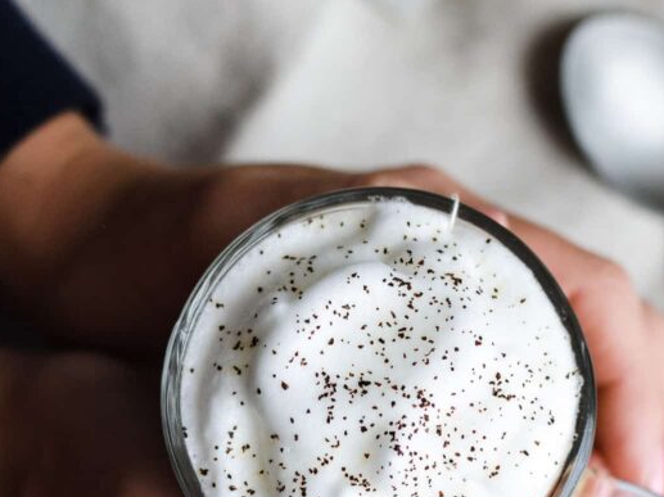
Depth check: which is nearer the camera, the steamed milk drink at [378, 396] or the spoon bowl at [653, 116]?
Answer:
the steamed milk drink
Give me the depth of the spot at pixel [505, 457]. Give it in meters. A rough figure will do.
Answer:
0.33 m
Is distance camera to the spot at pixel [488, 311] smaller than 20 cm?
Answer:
nope
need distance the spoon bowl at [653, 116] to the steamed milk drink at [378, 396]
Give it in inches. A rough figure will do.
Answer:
7 in
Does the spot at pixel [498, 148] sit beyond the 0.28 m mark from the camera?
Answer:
yep
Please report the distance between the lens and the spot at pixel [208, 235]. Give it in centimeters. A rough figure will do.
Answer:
40 cm
